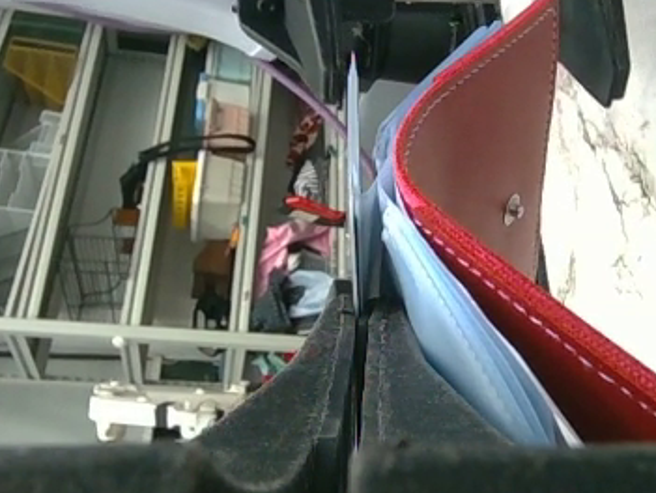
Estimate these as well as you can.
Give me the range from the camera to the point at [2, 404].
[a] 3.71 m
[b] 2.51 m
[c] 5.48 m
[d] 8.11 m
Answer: b
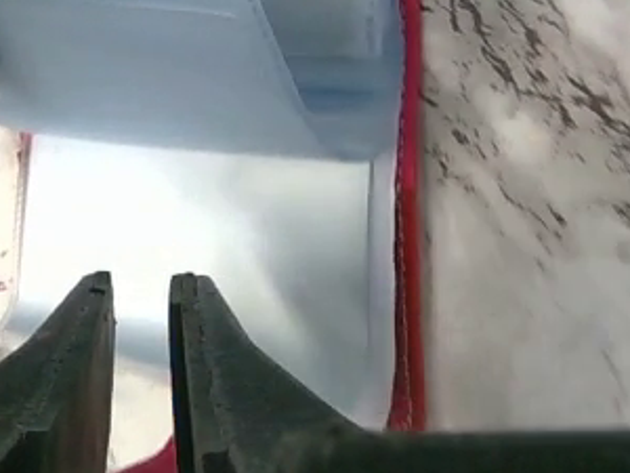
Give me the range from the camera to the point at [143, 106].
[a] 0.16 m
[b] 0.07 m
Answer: a
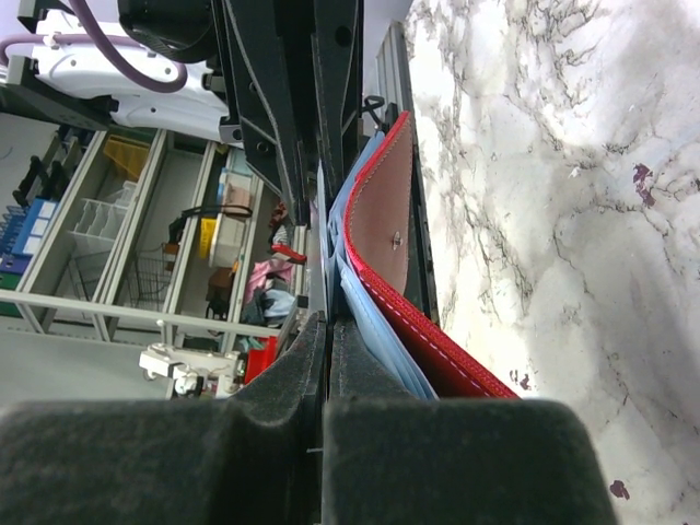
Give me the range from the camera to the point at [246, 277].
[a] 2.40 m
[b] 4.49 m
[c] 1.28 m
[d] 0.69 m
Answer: a
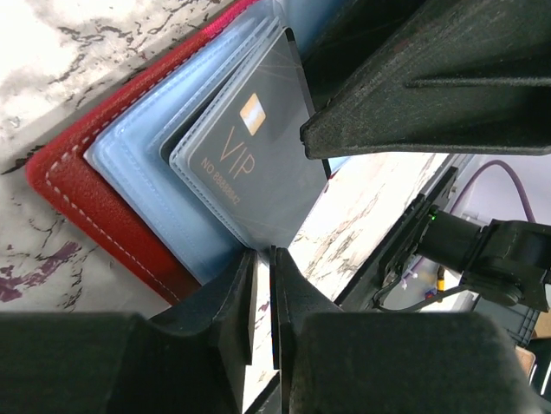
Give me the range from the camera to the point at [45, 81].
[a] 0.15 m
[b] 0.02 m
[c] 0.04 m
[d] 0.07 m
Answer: d
